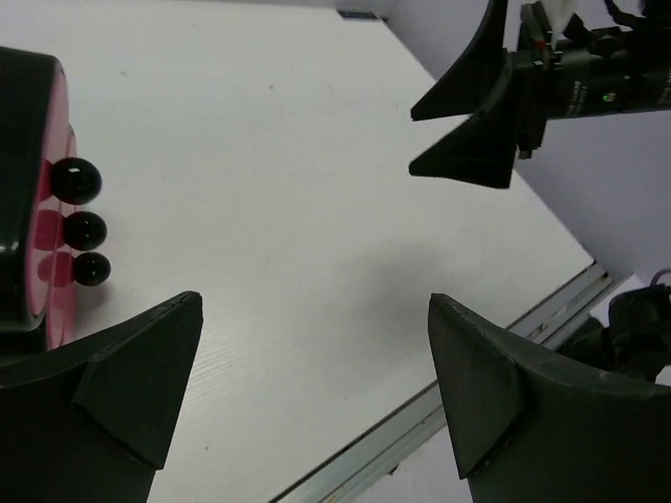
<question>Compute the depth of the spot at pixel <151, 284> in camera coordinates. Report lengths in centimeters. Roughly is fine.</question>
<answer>40 centimeters</answer>
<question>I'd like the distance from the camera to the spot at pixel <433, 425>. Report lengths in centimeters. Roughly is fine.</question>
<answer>43 centimeters</answer>
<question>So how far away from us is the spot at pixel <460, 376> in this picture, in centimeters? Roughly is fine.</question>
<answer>11 centimeters</answer>
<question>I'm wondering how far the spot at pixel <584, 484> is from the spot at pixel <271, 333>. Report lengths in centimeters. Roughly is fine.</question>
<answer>37 centimeters</answer>
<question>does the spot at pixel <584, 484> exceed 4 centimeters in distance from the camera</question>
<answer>yep</answer>
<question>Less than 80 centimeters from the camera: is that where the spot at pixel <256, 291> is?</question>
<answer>yep</answer>
